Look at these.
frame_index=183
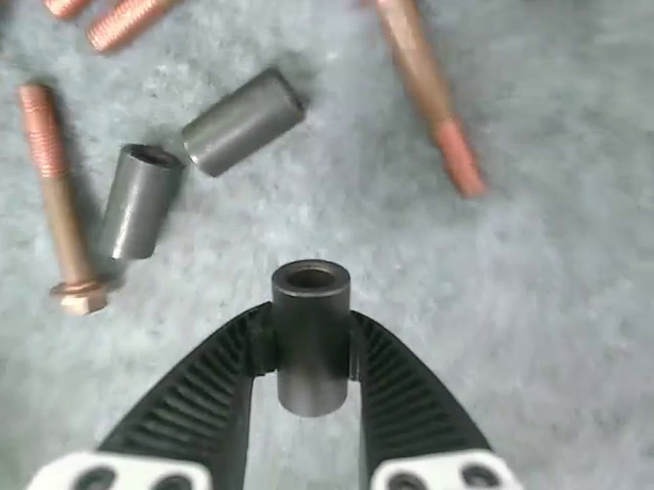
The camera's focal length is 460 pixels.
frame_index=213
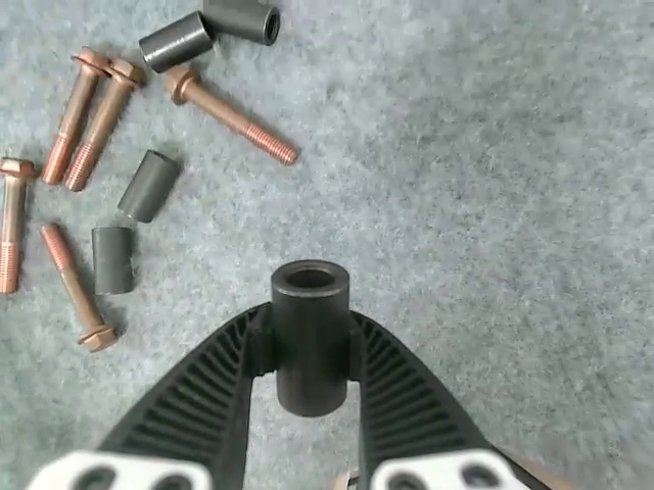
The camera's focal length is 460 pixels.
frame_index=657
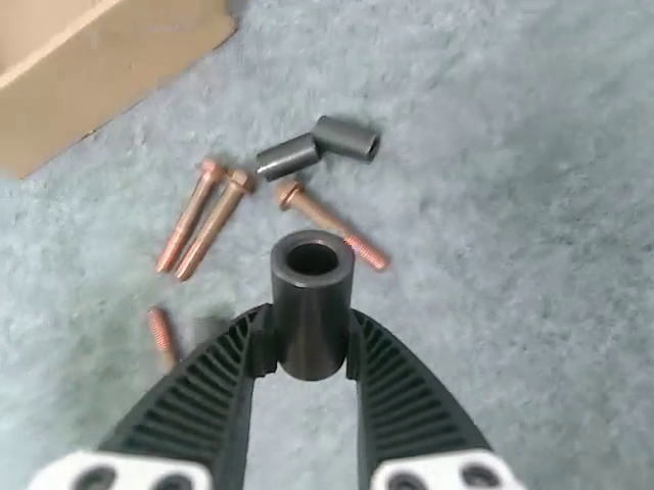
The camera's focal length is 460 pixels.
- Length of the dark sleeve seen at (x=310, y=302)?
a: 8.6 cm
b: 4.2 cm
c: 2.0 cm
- b: 4.2 cm
